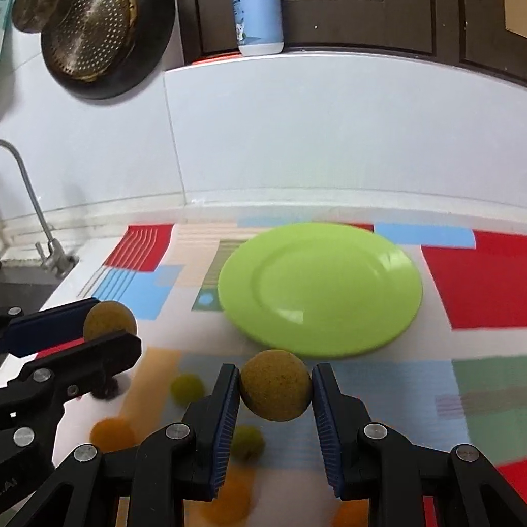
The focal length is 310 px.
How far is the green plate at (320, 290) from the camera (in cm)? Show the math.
Physical size ≈ 21.3 cm
Opposite edges: (218, 290), (422, 290)
Size in the image = 422 - 218 = 204 px
Distance from the camera = focal length × physical size / size in the image = 310 × 21.3 / 204 = 32.4 cm
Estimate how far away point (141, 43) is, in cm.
26.5
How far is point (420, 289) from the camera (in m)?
0.301
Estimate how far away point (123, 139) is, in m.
0.386
